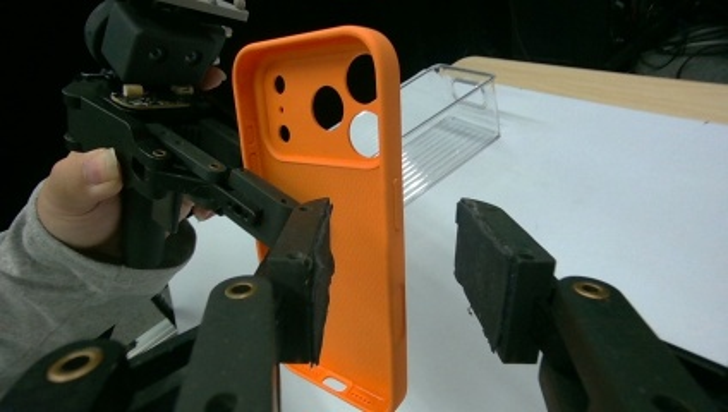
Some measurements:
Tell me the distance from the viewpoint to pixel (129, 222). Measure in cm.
22.0cm
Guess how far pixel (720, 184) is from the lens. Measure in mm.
282mm
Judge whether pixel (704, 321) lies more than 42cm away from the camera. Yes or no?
No
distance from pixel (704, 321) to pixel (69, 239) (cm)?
37.6cm
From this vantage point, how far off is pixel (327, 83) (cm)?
13.9cm
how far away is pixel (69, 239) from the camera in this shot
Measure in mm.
216mm
